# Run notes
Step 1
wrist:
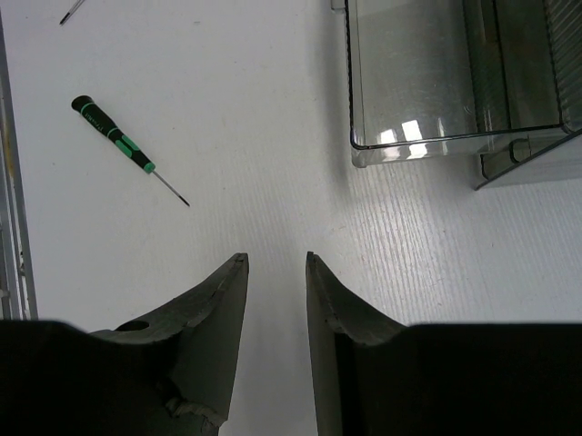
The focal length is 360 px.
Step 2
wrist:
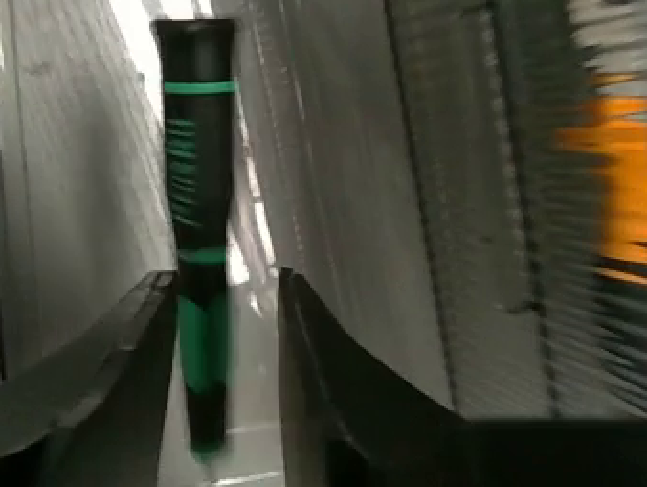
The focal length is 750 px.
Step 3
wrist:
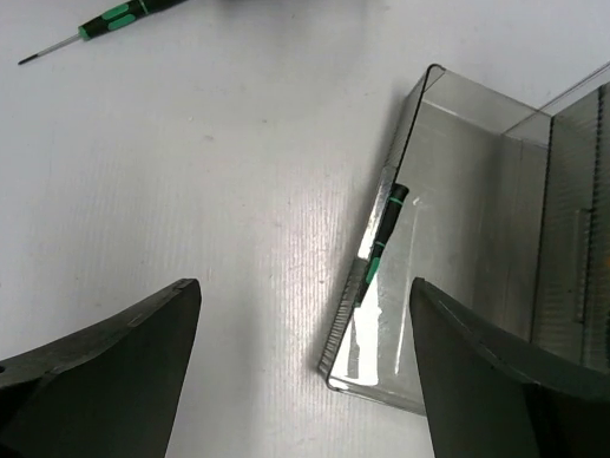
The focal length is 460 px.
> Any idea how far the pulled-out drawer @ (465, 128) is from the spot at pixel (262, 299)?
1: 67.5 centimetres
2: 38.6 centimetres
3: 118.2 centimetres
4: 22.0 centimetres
4
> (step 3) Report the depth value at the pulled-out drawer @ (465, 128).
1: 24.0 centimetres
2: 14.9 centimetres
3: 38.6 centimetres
3
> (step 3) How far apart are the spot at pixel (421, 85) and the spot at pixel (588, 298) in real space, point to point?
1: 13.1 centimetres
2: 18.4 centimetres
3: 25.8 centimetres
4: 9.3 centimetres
2
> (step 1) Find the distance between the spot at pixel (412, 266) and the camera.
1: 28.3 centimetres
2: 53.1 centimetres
1
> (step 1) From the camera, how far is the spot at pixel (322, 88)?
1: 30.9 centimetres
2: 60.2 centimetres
1
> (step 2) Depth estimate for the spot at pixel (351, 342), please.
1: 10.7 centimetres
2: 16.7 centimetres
1
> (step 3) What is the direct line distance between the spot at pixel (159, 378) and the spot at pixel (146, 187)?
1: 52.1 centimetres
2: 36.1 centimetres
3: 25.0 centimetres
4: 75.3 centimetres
3
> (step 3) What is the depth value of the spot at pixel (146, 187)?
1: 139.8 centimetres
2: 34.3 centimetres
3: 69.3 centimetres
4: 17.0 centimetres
2
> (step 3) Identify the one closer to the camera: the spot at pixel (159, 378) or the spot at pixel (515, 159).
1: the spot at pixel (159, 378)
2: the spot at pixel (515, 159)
1
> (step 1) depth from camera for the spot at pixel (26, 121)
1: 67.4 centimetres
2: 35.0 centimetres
2
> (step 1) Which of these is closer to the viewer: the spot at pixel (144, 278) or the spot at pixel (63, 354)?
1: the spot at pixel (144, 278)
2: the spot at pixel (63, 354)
2
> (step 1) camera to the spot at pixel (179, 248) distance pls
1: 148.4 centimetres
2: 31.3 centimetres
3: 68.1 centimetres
2
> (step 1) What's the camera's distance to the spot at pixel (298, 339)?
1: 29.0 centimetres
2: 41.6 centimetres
1
